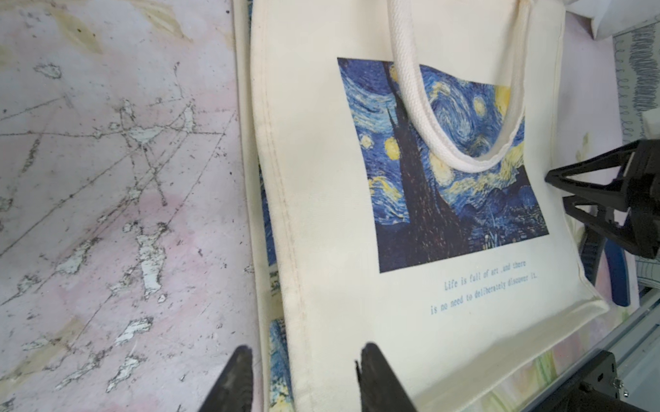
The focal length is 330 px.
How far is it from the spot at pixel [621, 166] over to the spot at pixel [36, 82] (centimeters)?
Best guess: 44.4 centimeters.

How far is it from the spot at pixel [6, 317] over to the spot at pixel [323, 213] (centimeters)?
Best guess: 16.1 centimeters.

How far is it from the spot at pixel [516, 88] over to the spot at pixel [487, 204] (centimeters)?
Best guess: 11.9 centimeters.

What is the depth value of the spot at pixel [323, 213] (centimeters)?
20.3 centimeters, roughly.

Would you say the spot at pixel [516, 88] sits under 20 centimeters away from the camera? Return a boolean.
False

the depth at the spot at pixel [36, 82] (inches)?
5.7 inches from the camera.

